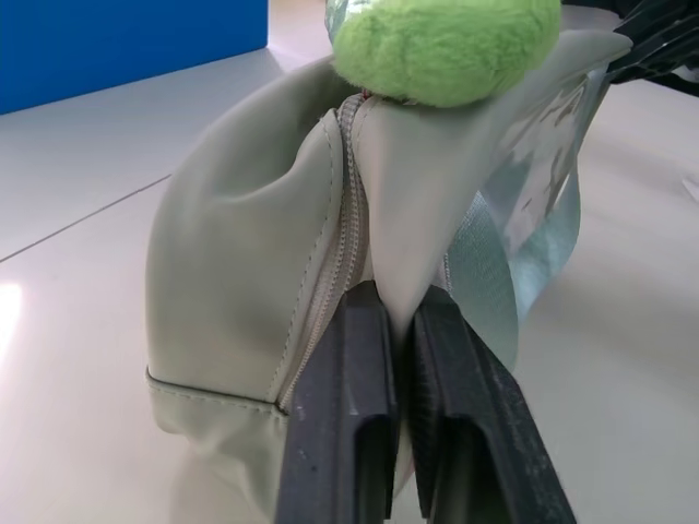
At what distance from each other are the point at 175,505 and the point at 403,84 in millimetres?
174

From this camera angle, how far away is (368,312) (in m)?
0.08

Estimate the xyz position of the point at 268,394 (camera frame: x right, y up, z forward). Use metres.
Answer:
(-0.023, -0.036, 0.117)

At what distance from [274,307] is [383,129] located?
5.0cm

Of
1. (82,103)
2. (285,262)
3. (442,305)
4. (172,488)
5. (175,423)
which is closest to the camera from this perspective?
(442,305)

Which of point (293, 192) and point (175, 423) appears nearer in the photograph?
point (293, 192)

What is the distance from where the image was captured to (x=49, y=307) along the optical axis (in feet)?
0.74

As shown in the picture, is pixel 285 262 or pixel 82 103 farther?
pixel 82 103

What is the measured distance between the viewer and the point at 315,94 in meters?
0.11

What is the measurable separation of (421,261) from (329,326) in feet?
0.07

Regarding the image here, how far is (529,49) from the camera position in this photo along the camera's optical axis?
85mm

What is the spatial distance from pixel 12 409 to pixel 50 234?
4.67 inches

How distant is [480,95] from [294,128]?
0.05 metres

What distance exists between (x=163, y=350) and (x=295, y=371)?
0.129 ft

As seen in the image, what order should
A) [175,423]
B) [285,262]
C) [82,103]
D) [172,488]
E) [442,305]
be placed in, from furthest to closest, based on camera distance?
[82,103] > [172,488] > [175,423] > [285,262] > [442,305]

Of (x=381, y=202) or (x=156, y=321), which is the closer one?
(x=381, y=202)

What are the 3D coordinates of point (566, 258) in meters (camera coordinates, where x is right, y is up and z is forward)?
(0.119, 0.003, 0.239)

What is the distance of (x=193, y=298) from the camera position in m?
0.11

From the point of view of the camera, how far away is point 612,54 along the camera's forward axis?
0.545 feet

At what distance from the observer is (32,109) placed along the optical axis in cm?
35.4

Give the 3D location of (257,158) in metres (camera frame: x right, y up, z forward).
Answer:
(-0.024, 0.026, 0.109)

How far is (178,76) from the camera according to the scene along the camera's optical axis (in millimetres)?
427

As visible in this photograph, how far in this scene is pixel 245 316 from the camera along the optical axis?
4.36 inches
